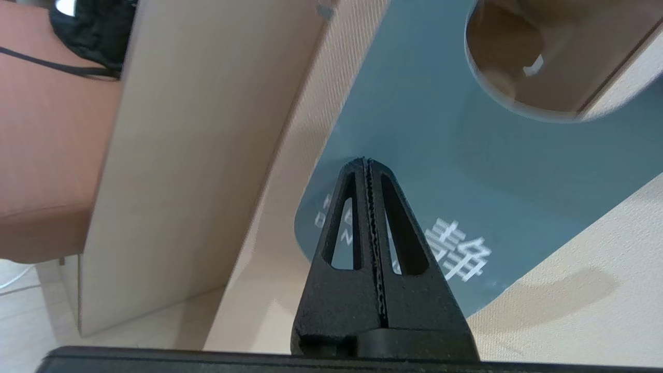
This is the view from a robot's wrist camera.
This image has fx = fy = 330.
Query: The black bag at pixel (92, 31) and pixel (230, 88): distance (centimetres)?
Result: 64.8 cm
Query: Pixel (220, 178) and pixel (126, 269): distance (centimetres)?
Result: 31.7 cm
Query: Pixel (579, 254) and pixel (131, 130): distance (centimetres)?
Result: 66.4 cm
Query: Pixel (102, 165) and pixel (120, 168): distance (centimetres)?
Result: 2.9 cm
